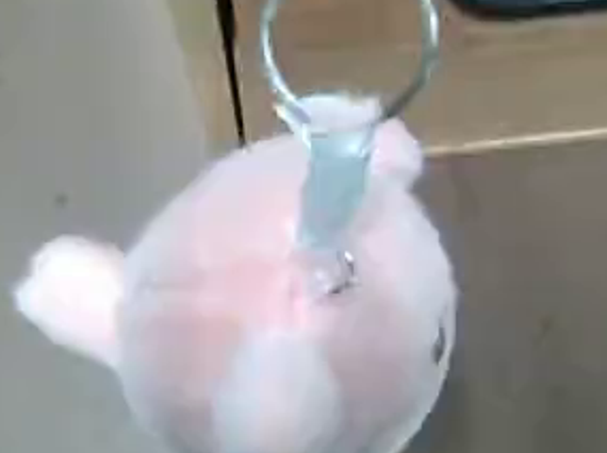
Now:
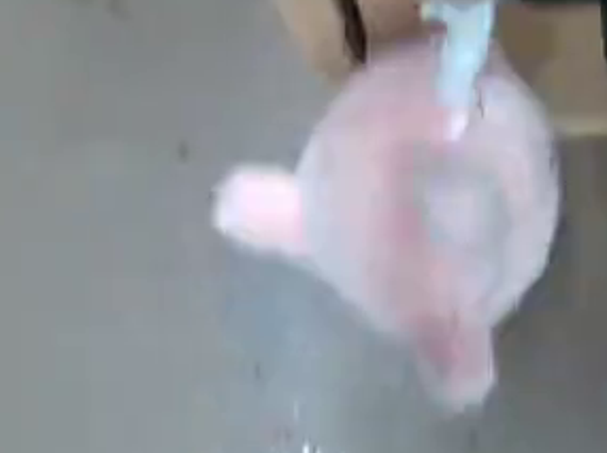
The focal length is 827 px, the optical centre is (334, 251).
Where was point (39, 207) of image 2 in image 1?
out of view
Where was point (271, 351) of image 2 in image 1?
hidden
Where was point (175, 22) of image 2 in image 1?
[43, 81]
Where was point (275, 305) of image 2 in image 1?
hidden
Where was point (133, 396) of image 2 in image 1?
out of view
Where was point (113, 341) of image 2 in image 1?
out of view
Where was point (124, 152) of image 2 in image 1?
out of view
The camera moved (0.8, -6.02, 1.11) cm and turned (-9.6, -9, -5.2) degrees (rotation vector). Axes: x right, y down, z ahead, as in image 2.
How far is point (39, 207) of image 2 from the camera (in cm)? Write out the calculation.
Match in image 1: out of view, so can't triangulate
Estimated depth ≈ 45.8 cm
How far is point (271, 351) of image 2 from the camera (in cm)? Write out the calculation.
Match in image 1: hidden, so can't triangulate
Estimated depth ≈ 44.4 cm
